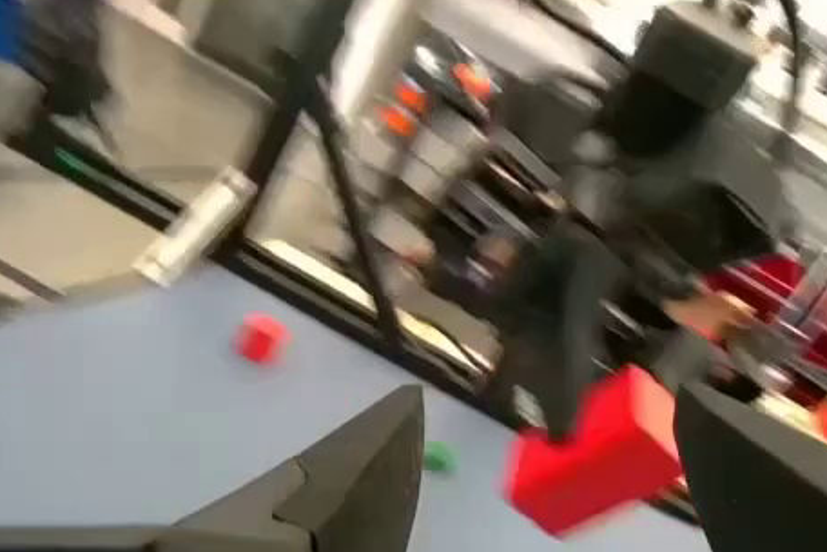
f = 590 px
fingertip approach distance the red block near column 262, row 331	36.7 cm
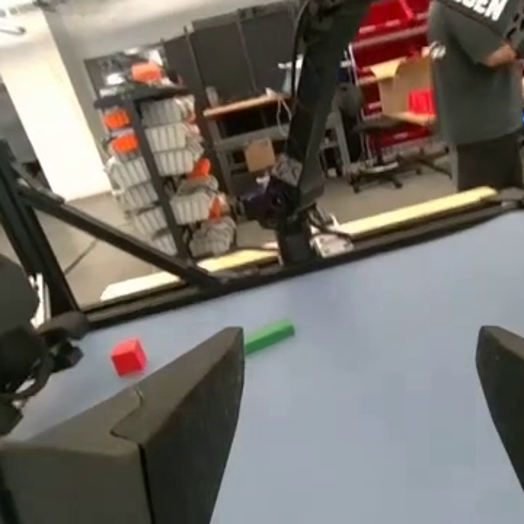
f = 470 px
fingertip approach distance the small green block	37.1 cm
